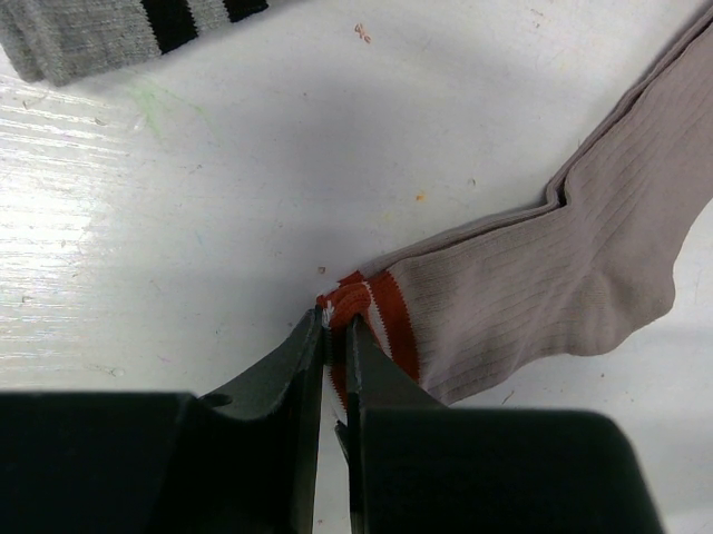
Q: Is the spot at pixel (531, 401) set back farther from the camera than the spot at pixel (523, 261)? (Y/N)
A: Y
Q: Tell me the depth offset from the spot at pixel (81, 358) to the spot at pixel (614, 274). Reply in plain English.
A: Subtracting the depth of the spot at pixel (81, 358) from that of the spot at pixel (614, 274) gives 67 mm.
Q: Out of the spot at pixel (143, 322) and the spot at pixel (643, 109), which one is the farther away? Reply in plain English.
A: Between the spot at pixel (143, 322) and the spot at pixel (643, 109), the more distant from the lens is the spot at pixel (643, 109).
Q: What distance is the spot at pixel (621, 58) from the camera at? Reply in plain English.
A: The spot at pixel (621, 58) has a depth from the camera of 163 mm.
